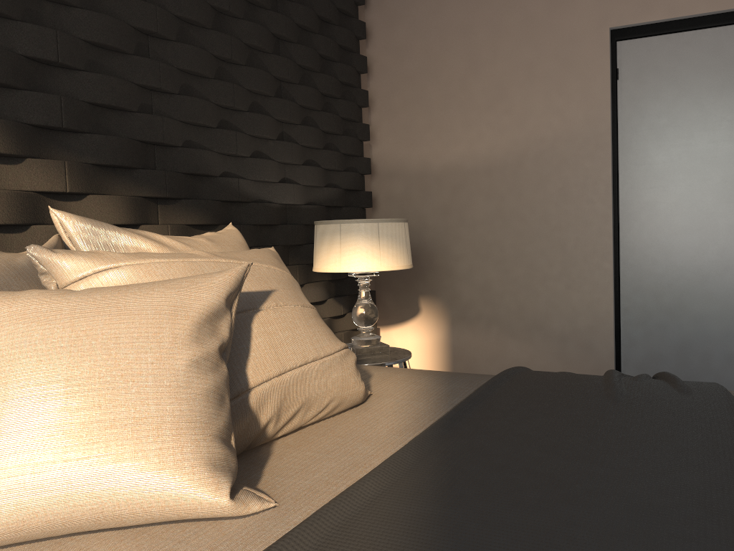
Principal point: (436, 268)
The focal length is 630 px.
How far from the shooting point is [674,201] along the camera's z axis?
10.9 feet

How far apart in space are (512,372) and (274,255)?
0.73m

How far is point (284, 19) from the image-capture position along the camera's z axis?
301cm

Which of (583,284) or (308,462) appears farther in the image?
(583,284)

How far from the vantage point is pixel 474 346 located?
378 cm

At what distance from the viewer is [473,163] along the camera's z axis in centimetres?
370

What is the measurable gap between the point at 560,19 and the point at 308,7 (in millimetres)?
1351

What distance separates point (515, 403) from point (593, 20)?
2611 millimetres

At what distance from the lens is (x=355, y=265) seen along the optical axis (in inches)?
107

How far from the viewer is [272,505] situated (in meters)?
0.98

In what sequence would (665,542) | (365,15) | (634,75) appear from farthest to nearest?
(365,15) → (634,75) → (665,542)

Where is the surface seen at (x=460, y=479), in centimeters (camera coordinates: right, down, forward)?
(4, 34, 103)

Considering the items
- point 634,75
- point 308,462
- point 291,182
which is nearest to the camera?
point 308,462

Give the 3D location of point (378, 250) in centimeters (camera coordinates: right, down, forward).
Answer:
(-25, -8, 273)

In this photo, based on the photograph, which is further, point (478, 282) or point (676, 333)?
point (478, 282)

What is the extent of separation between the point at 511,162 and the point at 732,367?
1.61 metres

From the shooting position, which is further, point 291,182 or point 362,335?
point 291,182

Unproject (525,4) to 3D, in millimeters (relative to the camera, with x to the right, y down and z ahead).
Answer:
(500, -1473, 3515)

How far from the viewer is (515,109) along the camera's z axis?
358 centimetres

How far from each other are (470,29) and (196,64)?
1.74 metres

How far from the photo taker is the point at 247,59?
280cm

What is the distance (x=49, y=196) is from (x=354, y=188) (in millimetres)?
1820

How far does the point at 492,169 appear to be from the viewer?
12.0 feet
